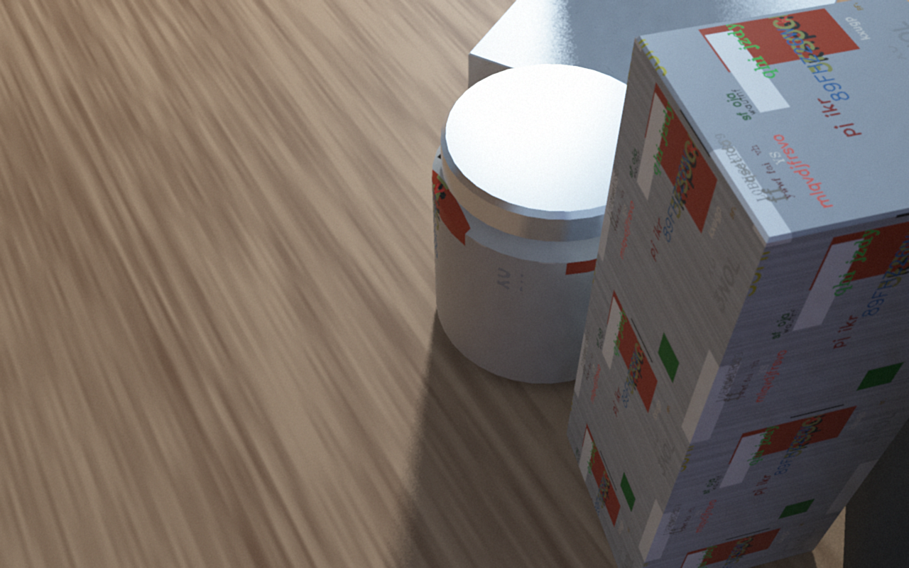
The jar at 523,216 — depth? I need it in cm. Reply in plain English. Depth: 30.9 centimetres.
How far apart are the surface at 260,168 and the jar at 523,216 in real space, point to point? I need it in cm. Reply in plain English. Estimated: 20.3 centimetres.
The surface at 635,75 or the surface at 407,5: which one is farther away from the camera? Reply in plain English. The farther one is the surface at 407,5.
